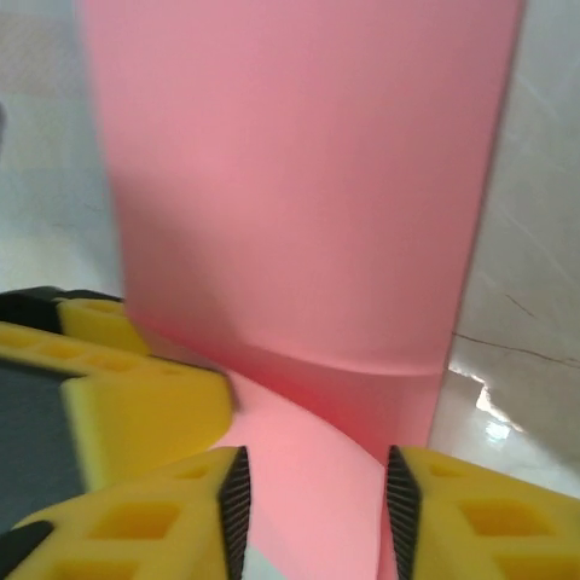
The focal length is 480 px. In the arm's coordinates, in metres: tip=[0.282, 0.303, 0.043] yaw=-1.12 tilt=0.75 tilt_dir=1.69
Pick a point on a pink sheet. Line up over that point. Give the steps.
Pink sheet: pixel (299, 145)
Going straight down, the gripper lands at: (409, 407)
Gap right in the picture ≈ -0.034 m
Gap up in the picture ≈ 0.064 m
Picture right, in the arm's axes = (cos(yaw), sin(yaw)) = (cos(-1.12), sin(-1.12)) = (0.436, -0.900)
Picture up, in the arm's axes = (-sin(yaw), cos(yaw)) = (0.900, 0.436)
Move = gap right × picture right + gap up × picture up = -0.034 × (0.436, -0.900) + 0.064 × (0.900, 0.436) = (0.043, 0.059) m
Goal = tip + move = (0.282, 0.303) + (0.043, 0.059) = (0.325, 0.362) m
Length of the move = √(0.043² + 0.059²) = 0.073 m
Already lined up (within 0.02 m)? 0.073 ≥ 0.02, so no
